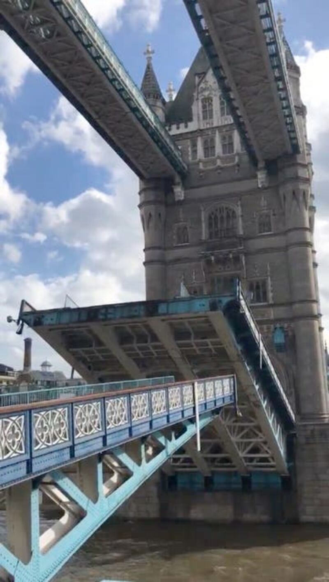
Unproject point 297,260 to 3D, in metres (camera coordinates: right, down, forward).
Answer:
(9.51, -2.20, 39.47)

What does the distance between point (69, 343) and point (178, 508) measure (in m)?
14.1

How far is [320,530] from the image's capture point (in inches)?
1255

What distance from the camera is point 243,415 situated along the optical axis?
31531 millimetres

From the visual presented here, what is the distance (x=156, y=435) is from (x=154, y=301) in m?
8.87

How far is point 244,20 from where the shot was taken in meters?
29.6

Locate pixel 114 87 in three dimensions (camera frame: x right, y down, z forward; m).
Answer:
(-3.00, -12.22, 33.06)

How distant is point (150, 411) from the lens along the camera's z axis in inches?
631

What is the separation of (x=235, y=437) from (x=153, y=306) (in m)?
11.2

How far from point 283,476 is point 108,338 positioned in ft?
50.5

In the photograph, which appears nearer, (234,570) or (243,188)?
(234,570)

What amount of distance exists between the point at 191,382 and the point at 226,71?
2117 cm

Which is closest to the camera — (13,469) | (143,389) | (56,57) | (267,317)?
(13,469)

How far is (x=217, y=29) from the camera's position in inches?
1185

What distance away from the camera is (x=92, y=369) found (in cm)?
3150

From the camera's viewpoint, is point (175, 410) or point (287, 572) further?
point (287, 572)

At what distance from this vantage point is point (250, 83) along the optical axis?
34656 mm

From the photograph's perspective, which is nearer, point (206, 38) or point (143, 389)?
point (143, 389)

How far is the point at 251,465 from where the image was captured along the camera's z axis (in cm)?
3469

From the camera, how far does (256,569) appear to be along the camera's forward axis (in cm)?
2581

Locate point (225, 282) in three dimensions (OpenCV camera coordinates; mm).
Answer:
(4634, -644, 42031)

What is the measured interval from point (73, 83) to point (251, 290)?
19.2 metres

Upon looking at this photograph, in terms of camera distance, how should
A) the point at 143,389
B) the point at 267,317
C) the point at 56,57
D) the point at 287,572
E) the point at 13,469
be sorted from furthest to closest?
1. the point at 267,317
2. the point at 56,57
3. the point at 287,572
4. the point at 143,389
5. the point at 13,469
